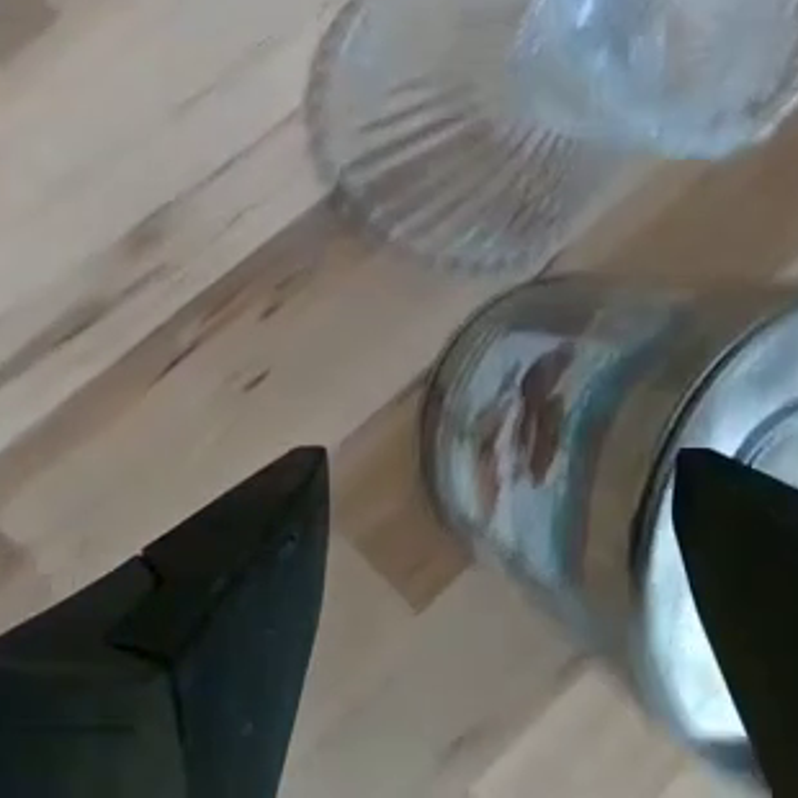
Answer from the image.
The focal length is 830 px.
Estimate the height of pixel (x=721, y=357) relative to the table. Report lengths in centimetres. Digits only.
8.8

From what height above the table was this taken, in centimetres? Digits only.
18.1

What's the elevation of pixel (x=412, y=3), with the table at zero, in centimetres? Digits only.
0.0

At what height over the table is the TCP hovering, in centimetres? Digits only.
8.3

